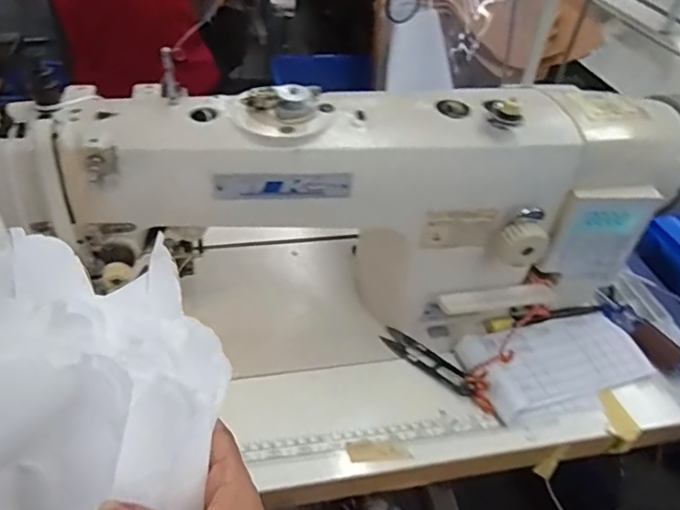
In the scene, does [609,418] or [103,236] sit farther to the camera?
[609,418]

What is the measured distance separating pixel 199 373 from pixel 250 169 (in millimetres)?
149

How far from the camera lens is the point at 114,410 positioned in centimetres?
28.1

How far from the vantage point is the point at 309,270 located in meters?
0.634

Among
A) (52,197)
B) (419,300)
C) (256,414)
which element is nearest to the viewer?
(52,197)

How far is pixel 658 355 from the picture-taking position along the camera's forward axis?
1.768 feet

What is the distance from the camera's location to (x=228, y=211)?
421 millimetres

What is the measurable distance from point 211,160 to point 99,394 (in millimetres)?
181

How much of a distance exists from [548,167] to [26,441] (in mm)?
405

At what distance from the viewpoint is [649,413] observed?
513 millimetres

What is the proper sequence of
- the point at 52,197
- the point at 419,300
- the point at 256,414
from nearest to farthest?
the point at 52,197 < the point at 256,414 < the point at 419,300

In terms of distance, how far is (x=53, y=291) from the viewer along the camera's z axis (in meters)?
0.300

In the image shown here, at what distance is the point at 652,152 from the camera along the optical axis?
0.474 meters

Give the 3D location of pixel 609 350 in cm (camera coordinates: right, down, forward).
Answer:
(26.8, 9.5, 54.9)

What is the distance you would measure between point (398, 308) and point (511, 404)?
13.5 centimetres

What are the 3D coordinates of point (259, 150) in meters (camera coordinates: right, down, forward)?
(-0.059, -0.076, 0.395)

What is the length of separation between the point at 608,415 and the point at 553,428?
0.058 meters

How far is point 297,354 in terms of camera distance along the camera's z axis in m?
0.587

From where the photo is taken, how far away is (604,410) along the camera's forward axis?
1.654ft

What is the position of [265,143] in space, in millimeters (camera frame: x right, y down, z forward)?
(-54, -81, 395)

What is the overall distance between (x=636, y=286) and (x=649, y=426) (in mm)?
182

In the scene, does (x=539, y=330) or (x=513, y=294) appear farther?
(x=539, y=330)

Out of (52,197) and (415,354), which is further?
(415,354)
